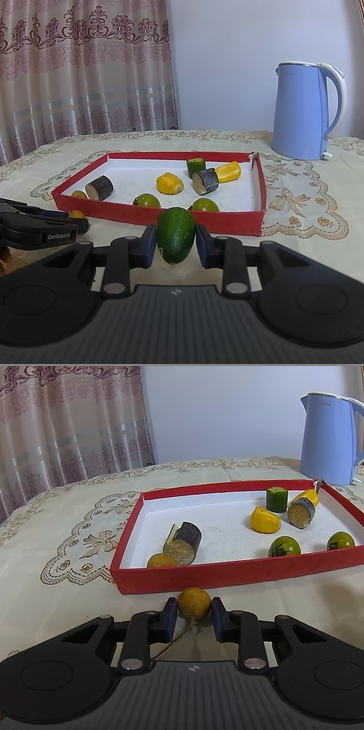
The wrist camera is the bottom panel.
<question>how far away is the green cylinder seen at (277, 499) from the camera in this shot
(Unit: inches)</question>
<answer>10.9 in</answer>
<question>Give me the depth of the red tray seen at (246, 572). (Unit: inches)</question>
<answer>6.9 in</answer>
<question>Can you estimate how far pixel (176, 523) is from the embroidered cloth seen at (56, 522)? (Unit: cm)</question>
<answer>27.0 cm</answer>
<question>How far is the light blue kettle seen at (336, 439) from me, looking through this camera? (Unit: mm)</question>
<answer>338 mm</answer>
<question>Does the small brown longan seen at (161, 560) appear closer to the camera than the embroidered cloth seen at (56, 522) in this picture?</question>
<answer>yes</answer>
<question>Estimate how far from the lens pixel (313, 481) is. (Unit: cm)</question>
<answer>31.0 cm</answer>
